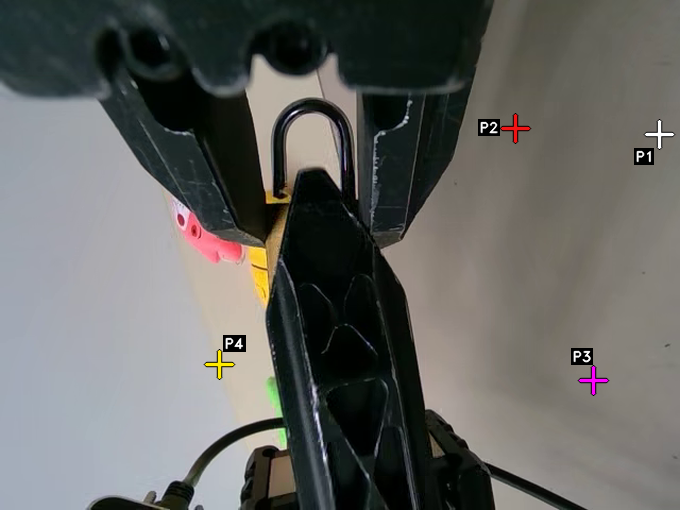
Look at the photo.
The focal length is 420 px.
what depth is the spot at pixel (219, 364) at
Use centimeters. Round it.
58

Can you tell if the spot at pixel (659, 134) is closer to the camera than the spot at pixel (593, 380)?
yes

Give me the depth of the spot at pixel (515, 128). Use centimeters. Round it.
17

